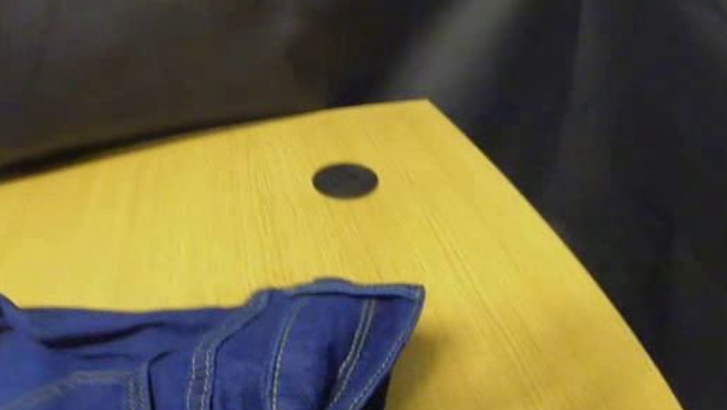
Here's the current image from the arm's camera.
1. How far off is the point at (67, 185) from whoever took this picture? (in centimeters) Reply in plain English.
It's roughly 36.7 centimeters from the lens.
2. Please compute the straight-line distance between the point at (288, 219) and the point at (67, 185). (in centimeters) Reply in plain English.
23.2 centimeters
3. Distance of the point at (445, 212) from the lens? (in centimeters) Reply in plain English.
The camera is 33.5 centimeters from the point at (445, 212).
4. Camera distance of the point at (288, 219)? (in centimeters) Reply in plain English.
33.0 centimeters or so.
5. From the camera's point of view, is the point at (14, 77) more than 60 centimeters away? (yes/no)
no
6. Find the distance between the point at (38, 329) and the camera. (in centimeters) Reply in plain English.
About 19.7 centimeters from the camera.
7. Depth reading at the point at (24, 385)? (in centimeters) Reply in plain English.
The depth is 16.1 centimeters.
